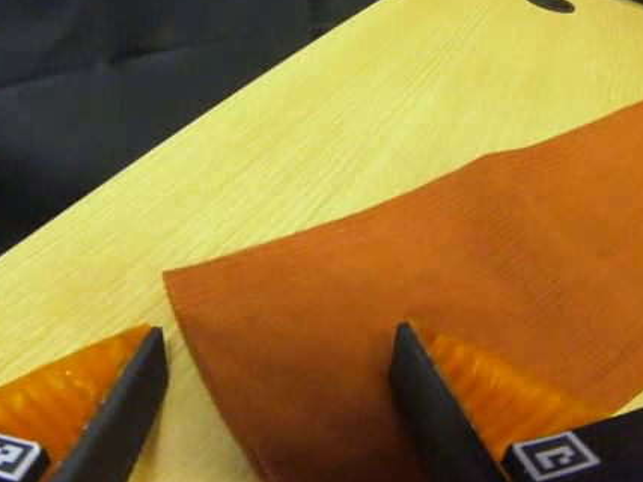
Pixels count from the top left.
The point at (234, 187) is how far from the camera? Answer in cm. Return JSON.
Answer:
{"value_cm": 21.1}
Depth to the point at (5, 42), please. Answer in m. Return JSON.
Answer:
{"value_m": 0.395}
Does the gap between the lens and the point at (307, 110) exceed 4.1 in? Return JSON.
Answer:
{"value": true}
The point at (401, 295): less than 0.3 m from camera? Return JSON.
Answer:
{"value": true}
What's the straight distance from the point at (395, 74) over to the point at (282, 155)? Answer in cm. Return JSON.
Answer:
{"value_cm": 10.6}
